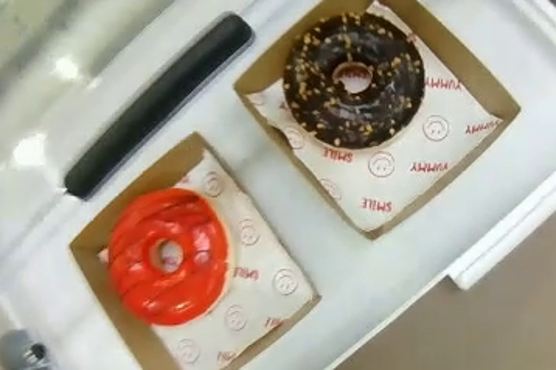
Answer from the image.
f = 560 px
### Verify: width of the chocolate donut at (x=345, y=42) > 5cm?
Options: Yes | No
Yes

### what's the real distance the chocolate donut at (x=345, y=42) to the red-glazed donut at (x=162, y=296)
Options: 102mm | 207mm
207mm

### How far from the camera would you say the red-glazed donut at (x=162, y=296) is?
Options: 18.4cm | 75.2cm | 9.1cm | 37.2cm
37.2cm

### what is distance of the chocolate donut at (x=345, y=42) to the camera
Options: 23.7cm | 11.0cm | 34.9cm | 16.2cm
34.9cm

